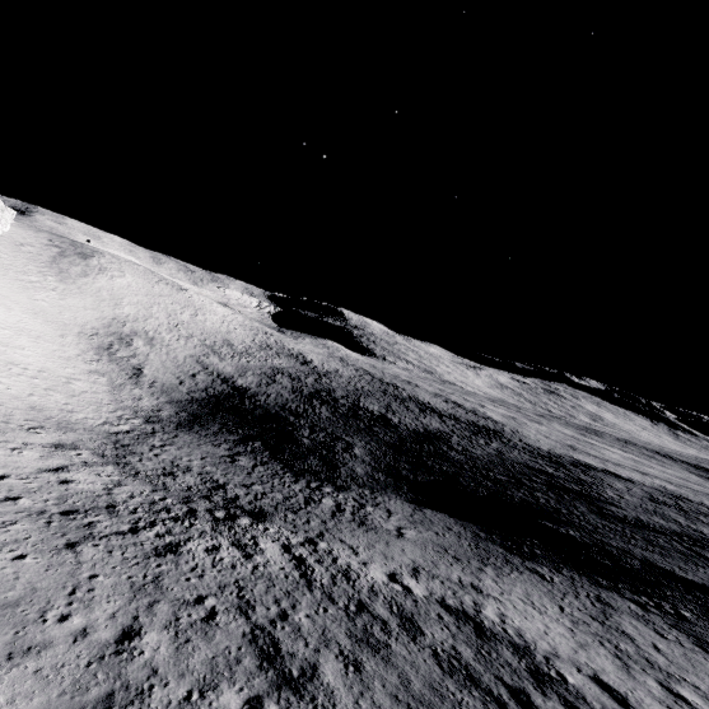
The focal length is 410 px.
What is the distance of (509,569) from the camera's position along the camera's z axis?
23428 mm

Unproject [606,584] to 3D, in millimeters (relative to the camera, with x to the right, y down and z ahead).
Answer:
(14305, 13084, 23611)

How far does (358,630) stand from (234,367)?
64.3 metres

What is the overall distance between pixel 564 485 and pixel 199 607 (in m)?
45.6

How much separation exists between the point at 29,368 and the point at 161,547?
121 ft

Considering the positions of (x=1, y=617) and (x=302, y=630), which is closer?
(x=1, y=617)

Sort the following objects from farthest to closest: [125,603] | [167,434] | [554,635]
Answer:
[167,434] → [554,635] → [125,603]

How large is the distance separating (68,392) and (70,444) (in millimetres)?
16851

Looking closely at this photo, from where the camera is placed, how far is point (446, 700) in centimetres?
1086

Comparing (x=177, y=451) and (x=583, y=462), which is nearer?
(x=177, y=451)

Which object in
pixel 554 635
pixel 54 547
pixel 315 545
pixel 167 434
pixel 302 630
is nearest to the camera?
pixel 302 630

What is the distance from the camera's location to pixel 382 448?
50885 mm

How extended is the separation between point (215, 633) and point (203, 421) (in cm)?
4050

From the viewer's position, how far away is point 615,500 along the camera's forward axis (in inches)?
1736

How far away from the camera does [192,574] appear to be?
14307 mm

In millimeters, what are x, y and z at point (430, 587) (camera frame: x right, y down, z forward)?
(3429, 10487, 18704)

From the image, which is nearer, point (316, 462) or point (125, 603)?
point (125, 603)

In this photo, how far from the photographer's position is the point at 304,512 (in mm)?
26890

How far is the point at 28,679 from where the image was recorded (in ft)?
26.2

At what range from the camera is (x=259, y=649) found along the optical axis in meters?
11.0

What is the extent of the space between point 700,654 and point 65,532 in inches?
1006

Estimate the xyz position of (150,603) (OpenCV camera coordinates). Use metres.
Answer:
(-5.77, 7.06, 11.76)

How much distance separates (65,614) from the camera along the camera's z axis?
33.5ft
